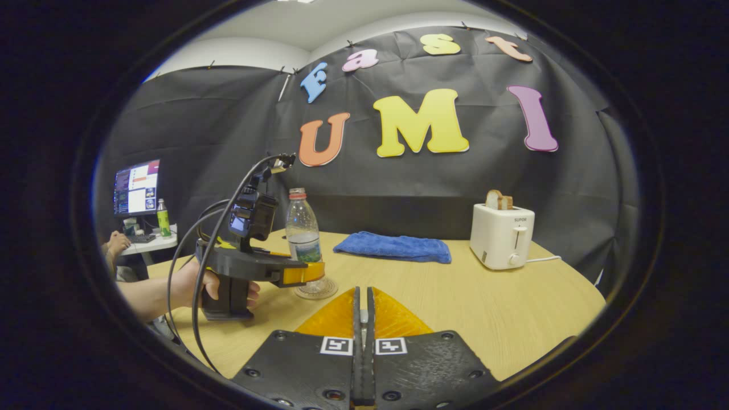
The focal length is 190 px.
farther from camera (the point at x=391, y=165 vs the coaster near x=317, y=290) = point at x=391, y=165
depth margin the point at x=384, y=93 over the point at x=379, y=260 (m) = 0.179
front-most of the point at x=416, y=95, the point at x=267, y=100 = point at x=416, y=95
